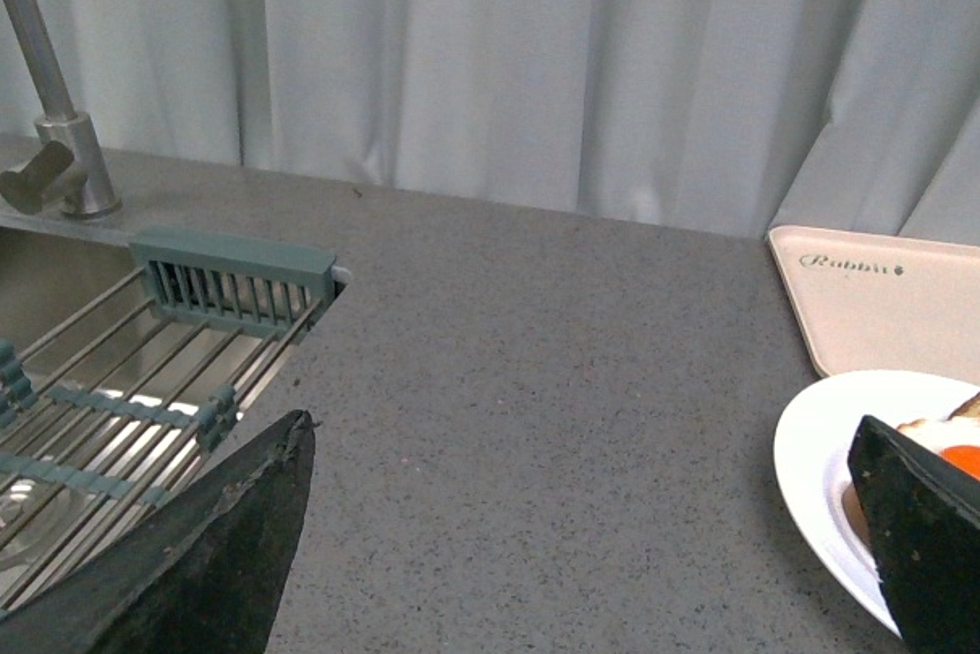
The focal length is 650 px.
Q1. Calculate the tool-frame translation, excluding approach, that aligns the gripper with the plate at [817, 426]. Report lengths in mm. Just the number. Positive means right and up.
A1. (177, -193)

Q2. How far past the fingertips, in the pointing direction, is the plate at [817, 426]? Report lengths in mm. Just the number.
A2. 233

